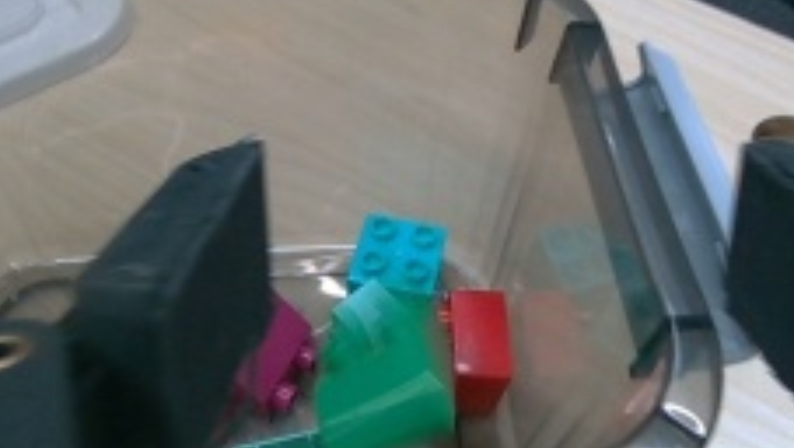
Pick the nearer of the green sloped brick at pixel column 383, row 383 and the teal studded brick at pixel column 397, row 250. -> Pretty sure it's the green sloped brick.
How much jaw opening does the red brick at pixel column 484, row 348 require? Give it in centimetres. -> I'd put it at 2.0 cm.
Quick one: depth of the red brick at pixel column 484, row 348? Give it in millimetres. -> Estimated at 249 mm.
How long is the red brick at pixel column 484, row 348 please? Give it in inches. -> I make the red brick at pixel column 484, row 348 about 1.7 in.
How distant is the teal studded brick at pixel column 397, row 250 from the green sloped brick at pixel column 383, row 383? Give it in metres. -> Close to 0.058 m.
